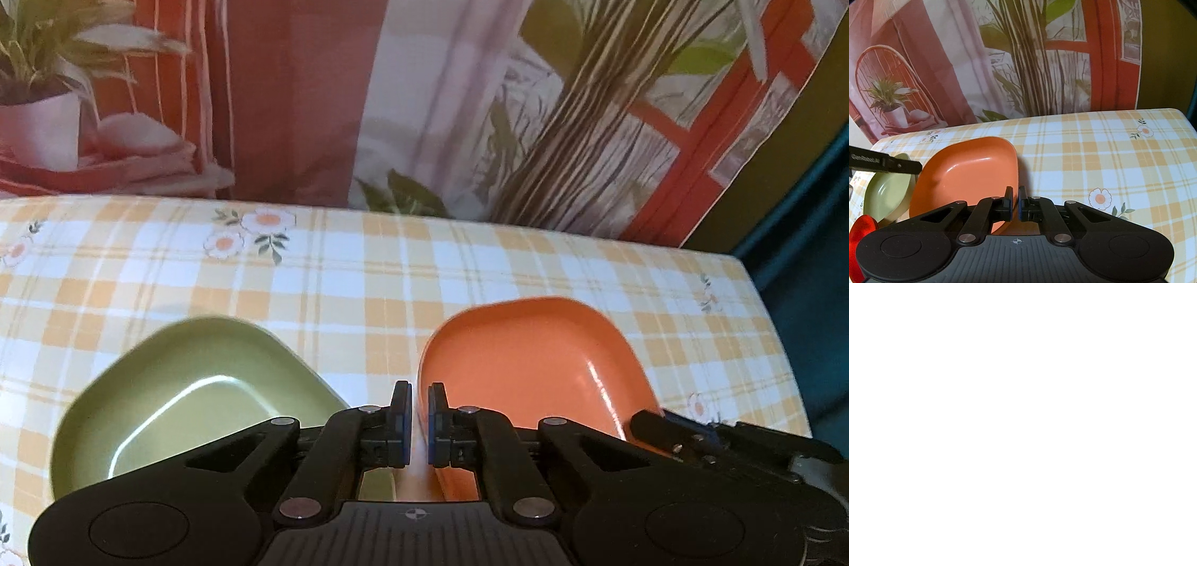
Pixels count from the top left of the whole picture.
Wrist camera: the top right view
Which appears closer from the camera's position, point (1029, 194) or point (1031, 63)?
point (1029, 194)

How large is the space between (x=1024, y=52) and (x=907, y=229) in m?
0.299

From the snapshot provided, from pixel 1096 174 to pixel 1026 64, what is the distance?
22.6 cm

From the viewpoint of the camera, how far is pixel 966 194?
0.615ft

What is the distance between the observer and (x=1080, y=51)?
224mm

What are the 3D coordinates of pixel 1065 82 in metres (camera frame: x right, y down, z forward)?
(0.093, -0.129, 0.275)

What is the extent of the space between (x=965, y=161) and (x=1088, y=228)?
0.192 metres

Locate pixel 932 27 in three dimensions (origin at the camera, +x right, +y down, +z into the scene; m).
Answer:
(-0.172, -0.255, 0.227)

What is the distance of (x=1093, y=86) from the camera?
262mm

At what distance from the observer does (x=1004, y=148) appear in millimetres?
198

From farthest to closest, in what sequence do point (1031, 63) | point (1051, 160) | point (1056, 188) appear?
point (1031, 63), point (1051, 160), point (1056, 188)

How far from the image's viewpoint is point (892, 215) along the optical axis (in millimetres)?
174

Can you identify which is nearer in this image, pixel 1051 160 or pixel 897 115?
pixel 1051 160

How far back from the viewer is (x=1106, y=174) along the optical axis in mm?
172

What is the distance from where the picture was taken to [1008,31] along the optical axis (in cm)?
22.8

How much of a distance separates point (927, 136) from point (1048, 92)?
293mm

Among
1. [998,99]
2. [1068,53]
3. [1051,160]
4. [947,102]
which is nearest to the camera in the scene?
[1051,160]

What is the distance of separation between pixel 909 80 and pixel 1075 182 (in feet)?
1.489

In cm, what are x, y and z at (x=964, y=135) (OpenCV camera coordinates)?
(-10.0, -3.3, 30.4)

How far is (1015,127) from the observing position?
0.280 metres

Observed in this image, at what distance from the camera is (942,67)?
1.006ft

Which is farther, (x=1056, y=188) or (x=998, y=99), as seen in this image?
(x=998, y=99)

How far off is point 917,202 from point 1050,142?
0.196 meters
